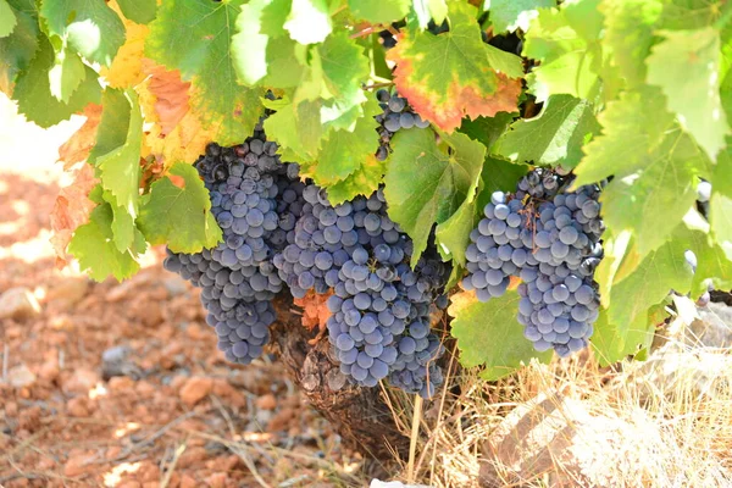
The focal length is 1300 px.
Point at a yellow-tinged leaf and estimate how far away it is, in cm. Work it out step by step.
Position in the image: (171, 117)
Endpoints: (148, 60), (187, 161)
Size in the image = sqrt((187 - 148)**2 + (161 - 60)**2) = 108 px
Actual size ~ 8.2 cm
Depth = focal length * actual size / size in the image = 1300 * 8.2 / 108 = 98.7 cm
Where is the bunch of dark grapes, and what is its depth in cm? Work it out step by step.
Position in the image: (244, 243)
Endpoints: (232, 360), (259, 126)
Size in the image = sqrt((259 - 232)**2 + (360 - 126)**2) = 236 px
Actual size ~ 19.0 cm
Depth = focal length * actual size / size in the image = 1300 * 19.0 / 236 = 104.7 cm
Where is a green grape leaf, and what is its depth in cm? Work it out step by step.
Position in the image: (123, 165)
Endpoints: (121, 249), (127, 90)
Size in the image = sqrt((127 - 121)**2 + (249 - 90)**2) = 159 px
Actual size ~ 11.7 cm
Depth = focal length * actual size / size in the image = 1300 * 11.7 / 159 = 95.7 cm
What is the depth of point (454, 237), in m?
0.96
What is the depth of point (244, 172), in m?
1.04
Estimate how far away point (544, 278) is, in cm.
93.9
